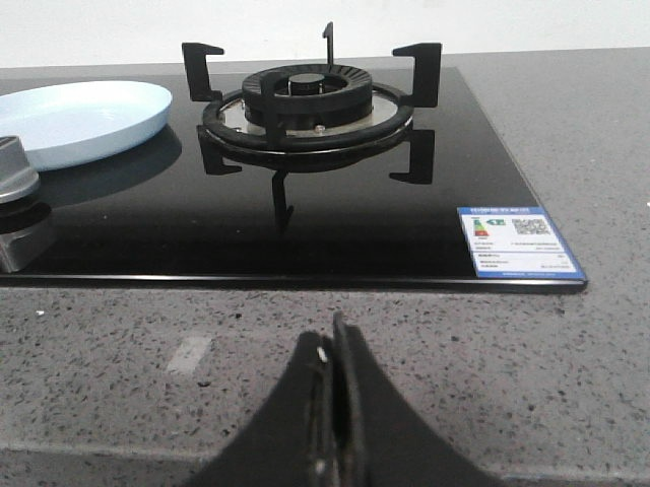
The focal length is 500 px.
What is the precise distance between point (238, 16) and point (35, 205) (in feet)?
1.474

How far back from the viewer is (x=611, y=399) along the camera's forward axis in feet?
0.575

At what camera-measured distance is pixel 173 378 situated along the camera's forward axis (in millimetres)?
192

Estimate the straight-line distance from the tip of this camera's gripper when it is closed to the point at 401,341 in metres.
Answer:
0.093

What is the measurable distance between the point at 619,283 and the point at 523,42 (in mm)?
518

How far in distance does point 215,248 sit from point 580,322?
0.568 ft

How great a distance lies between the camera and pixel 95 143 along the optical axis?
342 millimetres

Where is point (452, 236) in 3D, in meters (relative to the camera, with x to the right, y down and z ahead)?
(0.067, 0.003, 0.258)

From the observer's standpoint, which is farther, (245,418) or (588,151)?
(588,151)

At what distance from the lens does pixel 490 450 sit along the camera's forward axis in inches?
6.31

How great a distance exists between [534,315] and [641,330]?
4.0cm

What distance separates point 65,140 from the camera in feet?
1.340

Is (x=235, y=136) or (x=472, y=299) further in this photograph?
(x=235, y=136)

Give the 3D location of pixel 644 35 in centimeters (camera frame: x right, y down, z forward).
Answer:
(40.9, -25.0, 63.8)

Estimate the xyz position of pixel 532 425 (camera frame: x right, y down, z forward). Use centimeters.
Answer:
(7.0, 6.4, 16.8)

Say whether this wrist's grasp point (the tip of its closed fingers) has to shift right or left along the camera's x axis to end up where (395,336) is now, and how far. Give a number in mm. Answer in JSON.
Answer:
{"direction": "right", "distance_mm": 27}

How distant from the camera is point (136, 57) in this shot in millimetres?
706

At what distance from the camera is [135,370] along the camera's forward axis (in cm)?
19.7

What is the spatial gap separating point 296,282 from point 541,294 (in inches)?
4.38

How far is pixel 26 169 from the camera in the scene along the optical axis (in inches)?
12.17

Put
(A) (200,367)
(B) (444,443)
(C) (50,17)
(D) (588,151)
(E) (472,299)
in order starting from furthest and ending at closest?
1. (C) (50,17)
2. (D) (588,151)
3. (E) (472,299)
4. (A) (200,367)
5. (B) (444,443)

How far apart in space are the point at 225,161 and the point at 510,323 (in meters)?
0.229

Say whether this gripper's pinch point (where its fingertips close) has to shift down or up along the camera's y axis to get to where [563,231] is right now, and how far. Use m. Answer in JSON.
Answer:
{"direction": "up", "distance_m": 0.032}

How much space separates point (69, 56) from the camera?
0.712 m

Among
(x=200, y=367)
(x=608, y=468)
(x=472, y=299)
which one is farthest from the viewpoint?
(x=472, y=299)

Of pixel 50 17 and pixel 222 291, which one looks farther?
pixel 50 17

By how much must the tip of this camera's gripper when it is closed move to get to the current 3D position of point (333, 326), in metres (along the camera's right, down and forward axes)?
(0.002, 0.005, 0.079)
